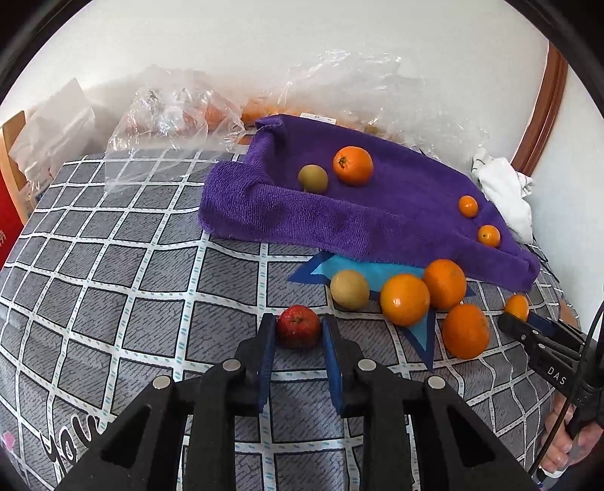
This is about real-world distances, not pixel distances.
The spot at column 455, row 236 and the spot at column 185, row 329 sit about 20 centimetres from each other.
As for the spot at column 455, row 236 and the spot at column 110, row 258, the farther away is the spot at column 455, row 236.
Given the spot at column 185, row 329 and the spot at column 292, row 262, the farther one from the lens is the spot at column 292, row 262.
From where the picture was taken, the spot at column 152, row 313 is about 11 centimetres away.
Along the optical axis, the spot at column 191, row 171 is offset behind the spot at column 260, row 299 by 7 centimetres.
